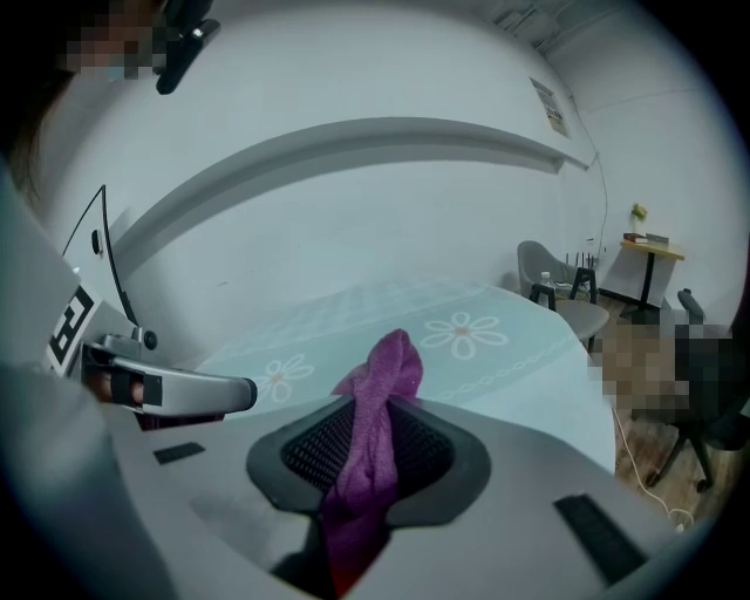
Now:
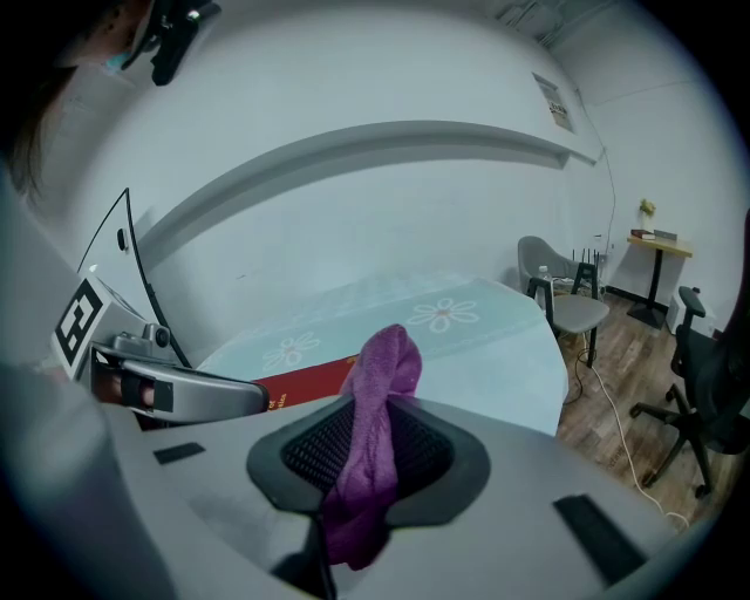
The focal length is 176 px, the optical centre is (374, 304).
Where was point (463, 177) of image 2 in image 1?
[461, 179]
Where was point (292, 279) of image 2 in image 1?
[278, 286]
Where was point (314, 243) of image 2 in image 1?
[303, 246]
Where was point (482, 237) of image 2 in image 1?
[480, 241]
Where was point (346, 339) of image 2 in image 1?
[342, 363]
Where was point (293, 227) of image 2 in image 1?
[279, 229]
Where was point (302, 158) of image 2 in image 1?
[292, 153]
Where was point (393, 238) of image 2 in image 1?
[389, 241]
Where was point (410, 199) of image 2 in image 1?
[407, 200]
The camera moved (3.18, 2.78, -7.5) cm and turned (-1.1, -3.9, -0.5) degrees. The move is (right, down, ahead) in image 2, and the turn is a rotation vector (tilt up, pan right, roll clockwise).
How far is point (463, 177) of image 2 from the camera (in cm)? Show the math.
In image 1: (461, 179)
Lens distortion: too large to triangulate
Estimated depth ≈ 83.6 cm
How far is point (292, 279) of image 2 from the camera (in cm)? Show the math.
In image 1: (278, 286)
Lens distortion: small
Corrected for the turn = (278, 286) rotated by (1.1, 3.9, 0.5) degrees = (293, 282)
Shift in y = 282 - 279 = 3 px, too small to triangulate
Estimated depth ≈ 88.2 cm
